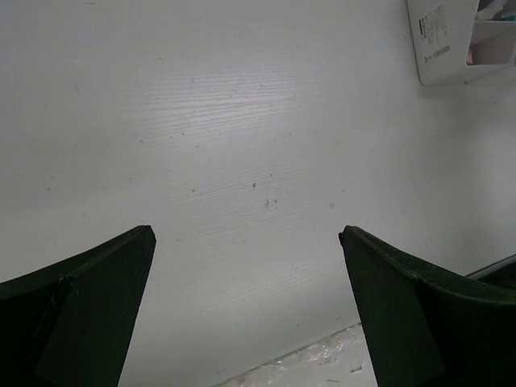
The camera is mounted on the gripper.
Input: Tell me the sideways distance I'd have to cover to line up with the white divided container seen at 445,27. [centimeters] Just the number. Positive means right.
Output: 25.3
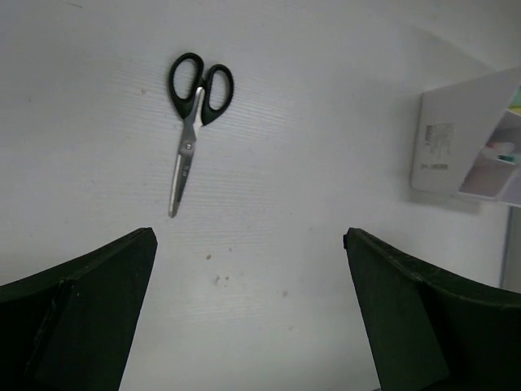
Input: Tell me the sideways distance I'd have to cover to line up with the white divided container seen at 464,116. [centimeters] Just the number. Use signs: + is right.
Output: 25.8
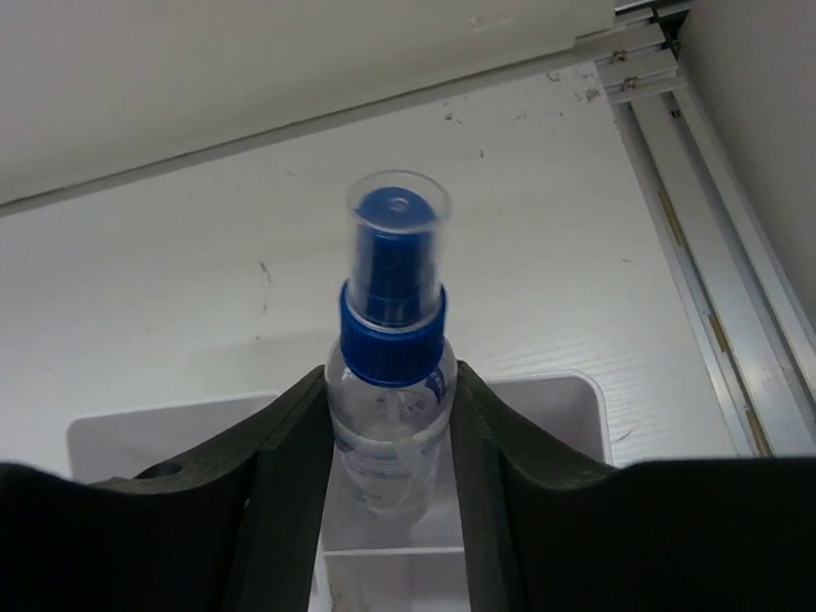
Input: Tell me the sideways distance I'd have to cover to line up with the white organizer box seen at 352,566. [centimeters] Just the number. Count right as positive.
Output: -1.6
